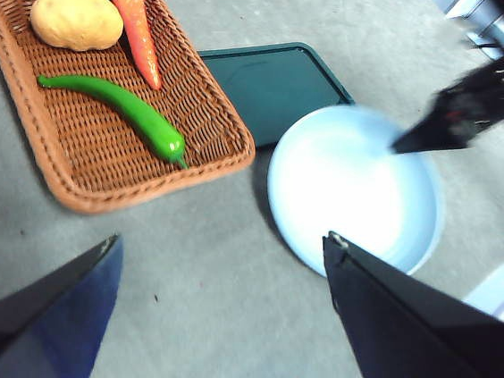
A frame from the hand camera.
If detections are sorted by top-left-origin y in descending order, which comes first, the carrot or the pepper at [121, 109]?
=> the pepper
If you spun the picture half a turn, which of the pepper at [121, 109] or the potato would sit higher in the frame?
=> the pepper
